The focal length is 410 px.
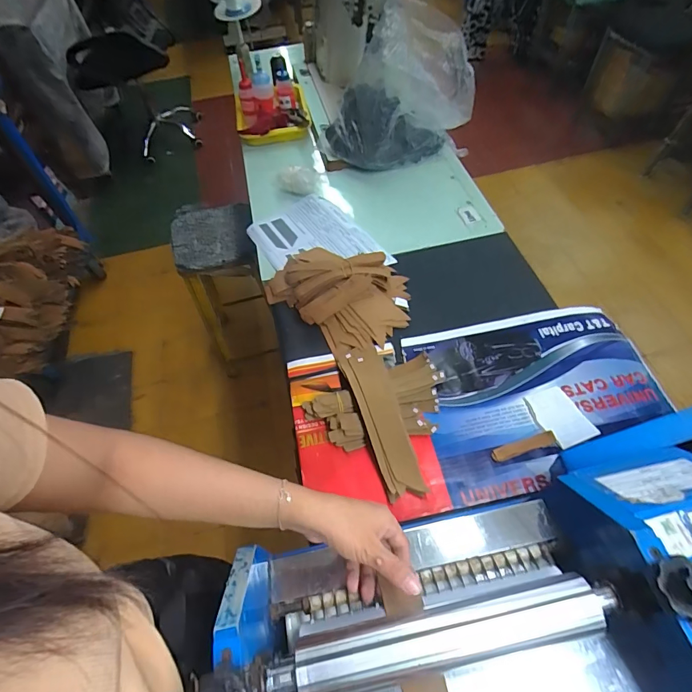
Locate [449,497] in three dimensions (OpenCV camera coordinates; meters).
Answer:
(0.146, 0.215, 0.585)

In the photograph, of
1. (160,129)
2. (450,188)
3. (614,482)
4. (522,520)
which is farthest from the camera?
(160,129)

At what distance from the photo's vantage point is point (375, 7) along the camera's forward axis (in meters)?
0.886

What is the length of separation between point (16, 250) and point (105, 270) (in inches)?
13.51

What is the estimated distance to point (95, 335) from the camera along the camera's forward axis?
1.758 m

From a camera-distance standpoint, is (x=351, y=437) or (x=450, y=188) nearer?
(x=351, y=437)

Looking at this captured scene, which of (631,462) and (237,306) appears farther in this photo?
(237,306)

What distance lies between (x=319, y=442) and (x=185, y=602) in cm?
28.2

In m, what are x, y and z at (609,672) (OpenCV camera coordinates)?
(0.233, 0.289, 0.365)

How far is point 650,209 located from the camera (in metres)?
1.845

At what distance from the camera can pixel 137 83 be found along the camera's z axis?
2150 millimetres

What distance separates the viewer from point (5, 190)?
5.899ft

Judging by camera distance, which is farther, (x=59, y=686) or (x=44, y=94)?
(x=44, y=94)

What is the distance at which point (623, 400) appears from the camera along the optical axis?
64.6 centimetres

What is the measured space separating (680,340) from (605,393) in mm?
1273

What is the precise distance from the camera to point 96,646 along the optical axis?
22.0 centimetres

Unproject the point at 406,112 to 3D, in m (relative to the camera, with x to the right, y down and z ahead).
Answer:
(0.134, -0.519, 0.918)

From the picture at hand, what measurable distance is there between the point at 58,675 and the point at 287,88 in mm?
1256

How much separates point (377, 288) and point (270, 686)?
22.52 inches

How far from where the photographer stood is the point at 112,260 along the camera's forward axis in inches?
71.85

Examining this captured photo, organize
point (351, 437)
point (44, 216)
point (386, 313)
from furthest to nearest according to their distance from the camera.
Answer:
point (44, 216) → point (386, 313) → point (351, 437)

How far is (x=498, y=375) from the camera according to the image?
68.4cm

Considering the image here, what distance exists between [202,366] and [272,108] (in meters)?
0.964
